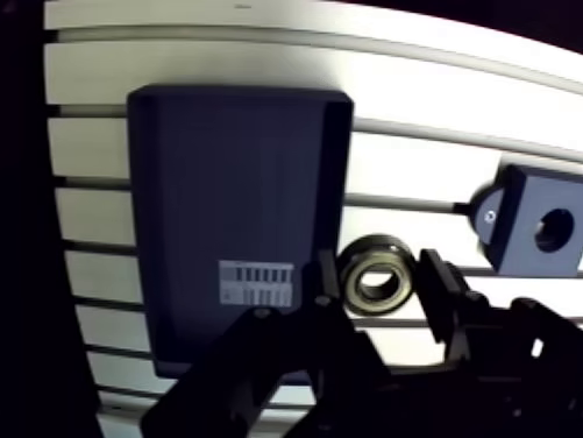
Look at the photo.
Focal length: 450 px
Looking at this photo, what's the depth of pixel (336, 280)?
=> Around 152 mm.
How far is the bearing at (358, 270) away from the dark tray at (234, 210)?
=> Around 132 mm.
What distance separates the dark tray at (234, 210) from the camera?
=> Around 285 mm.
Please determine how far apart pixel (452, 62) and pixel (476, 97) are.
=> Around 27 mm.
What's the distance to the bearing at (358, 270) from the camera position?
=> Around 172 mm.
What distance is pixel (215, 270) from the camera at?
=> Around 303 mm.
